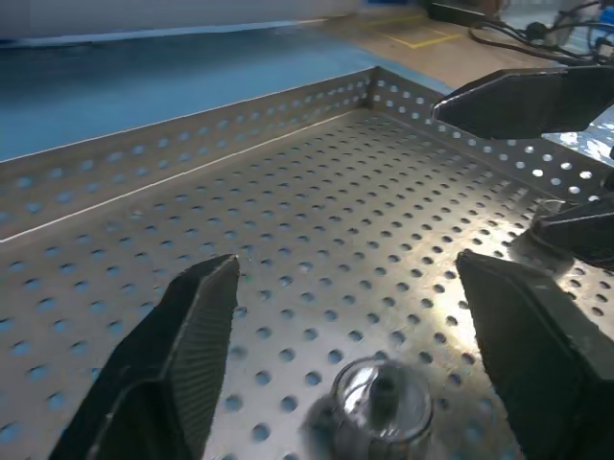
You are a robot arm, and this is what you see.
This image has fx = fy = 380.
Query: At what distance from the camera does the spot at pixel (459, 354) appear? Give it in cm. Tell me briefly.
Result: The spot at pixel (459, 354) appears at a camera distance of 17.7 centimetres.
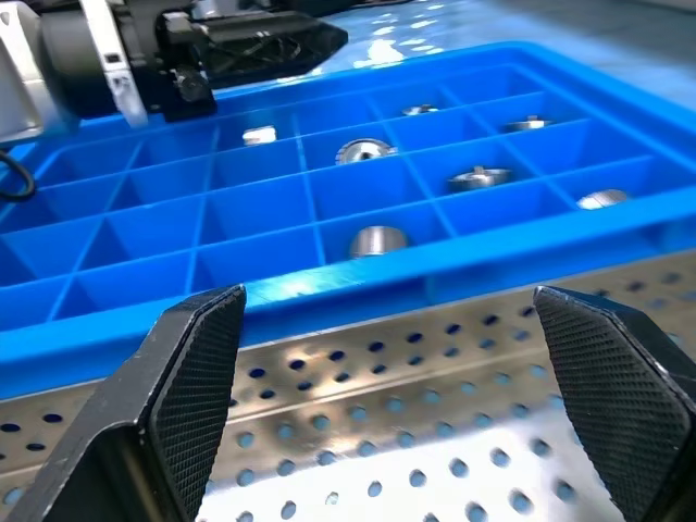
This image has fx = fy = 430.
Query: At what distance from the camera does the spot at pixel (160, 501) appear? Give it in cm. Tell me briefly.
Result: The spot at pixel (160, 501) appears at a camera distance of 6.1 centimetres.
